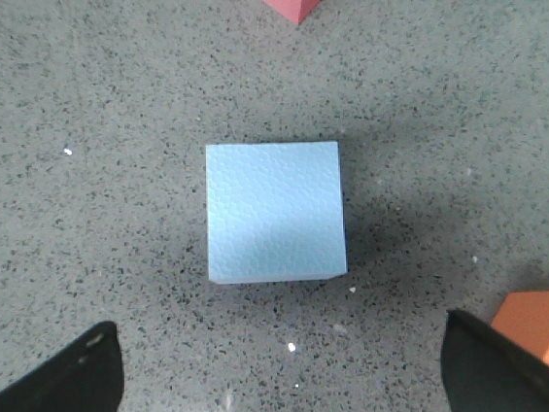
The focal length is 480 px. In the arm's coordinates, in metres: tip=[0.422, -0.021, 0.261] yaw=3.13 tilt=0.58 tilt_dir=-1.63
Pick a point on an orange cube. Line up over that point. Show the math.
Orange cube: at (547, 324)
Going straight down, the gripper lands at: (282, 341)
Error right in the image ≈ 0.116 m
Error up in the image ≈ 0.006 m
Image right, in the arm's axes = (cos(yaw), sin(yaw)) = (cos(3.13), sin(3.13)) = (-1.000, 0.012)
Image up, in the arm's axes = (-sin(yaw), cos(yaw)) = (-0.012, -1.000)
Move = error right × image right + error up × image up = 0.116 × (-1.000, 0.012) + 0.006 × (-0.012, -1.000) = (-0.116, -0.005) m
Target = tip + move = (0.422, -0.021) + (-0.116, -0.005) = (0.306, -0.026) m
Length of the move = √((-0.116)² + (-0.005)²) = 0.116 m
Already lined up (within 0.02 m)? 0.116 ≥ 0.02, so no
